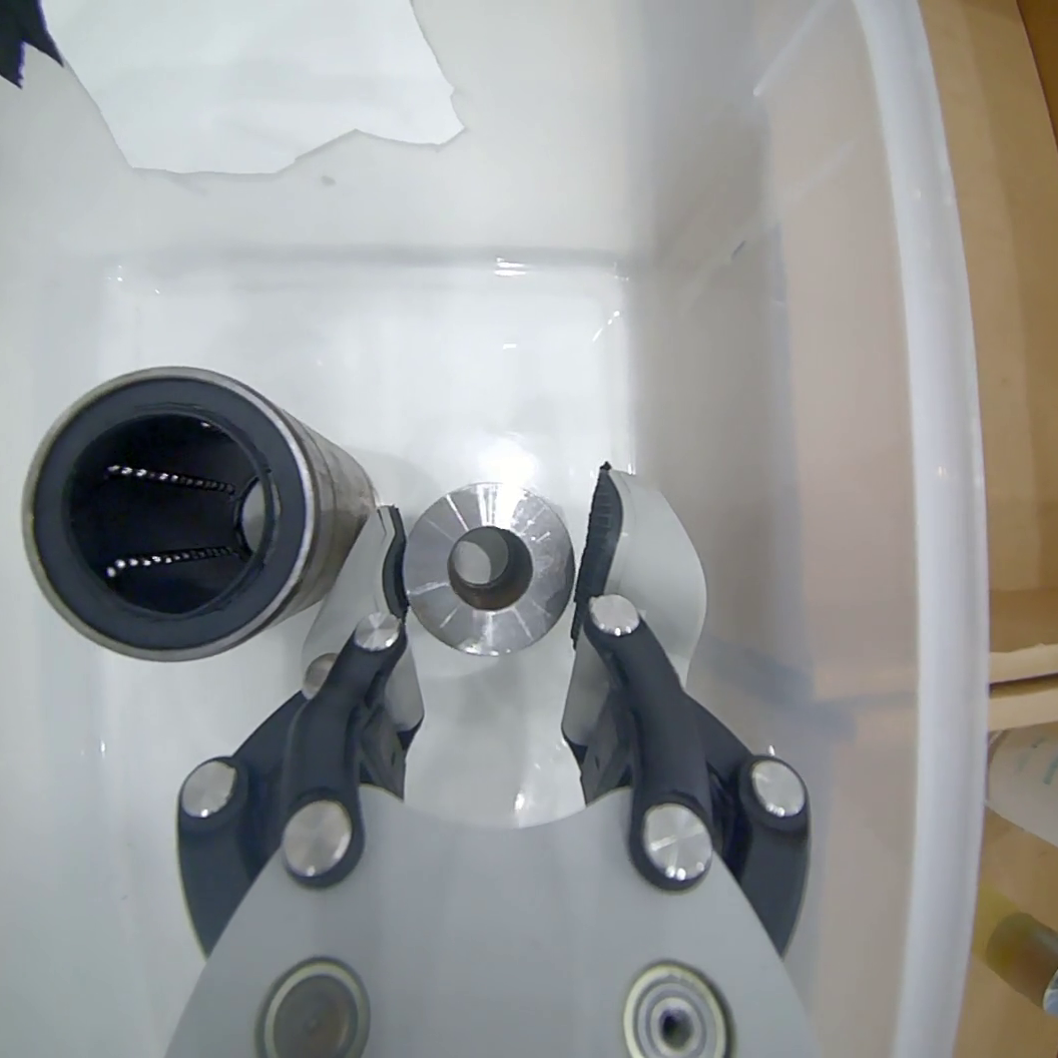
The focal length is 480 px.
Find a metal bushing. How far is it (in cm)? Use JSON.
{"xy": [491, 614], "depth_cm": 10.2}
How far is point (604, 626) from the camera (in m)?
0.086
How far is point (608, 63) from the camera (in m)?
0.092
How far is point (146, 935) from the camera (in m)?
0.139
